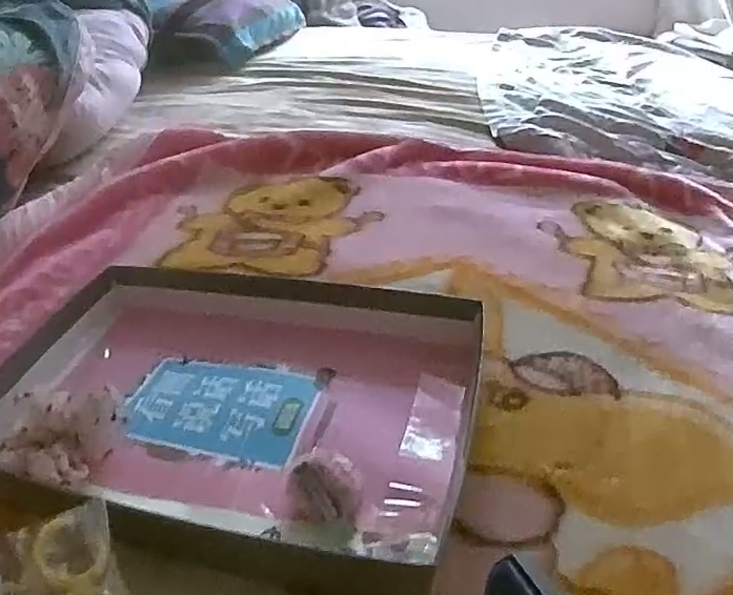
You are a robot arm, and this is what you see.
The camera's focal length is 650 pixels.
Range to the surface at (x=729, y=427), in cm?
The surface at (x=729, y=427) has a depth from the camera of 39.0 centimeters.
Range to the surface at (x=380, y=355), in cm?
The surface at (x=380, y=355) has a depth from the camera of 45.3 centimeters.
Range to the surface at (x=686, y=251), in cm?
The surface at (x=686, y=251) has a depth from the camera of 59.7 centimeters.
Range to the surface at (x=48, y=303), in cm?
The surface at (x=48, y=303) has a depth from the camera of 52.6 centimeters.
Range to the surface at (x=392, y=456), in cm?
The surface at (x=392, y=456) has a depth from the camera of 36.6 centimeters.
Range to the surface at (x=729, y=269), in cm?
The surface at (x=729, y=269) has a depth from the camera of 56.8 centimeters.
